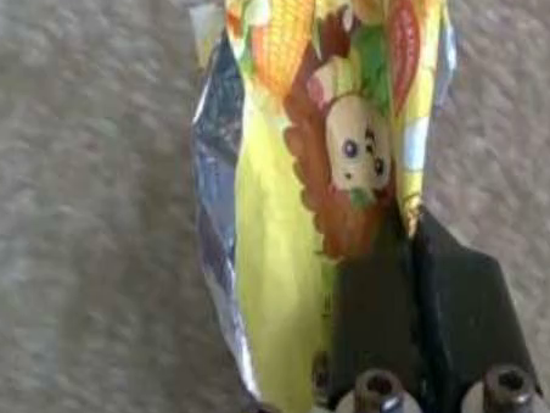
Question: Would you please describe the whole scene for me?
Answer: A dark gripper with visible metal screws reaches in from the bottom of the view, next to a crumpled, mostly yellow wrapper with a shiny silver side. The wrapper is printed with corn and a cartoon character with a face. Behind it is a plain, mottled grey-brown surface.

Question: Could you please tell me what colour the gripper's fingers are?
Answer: Black or very dark grey

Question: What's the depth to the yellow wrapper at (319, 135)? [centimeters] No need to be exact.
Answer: 13

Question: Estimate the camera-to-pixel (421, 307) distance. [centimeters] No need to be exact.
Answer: 11

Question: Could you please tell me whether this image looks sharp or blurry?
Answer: The image looks rather soft and blurry, with little fine detail.

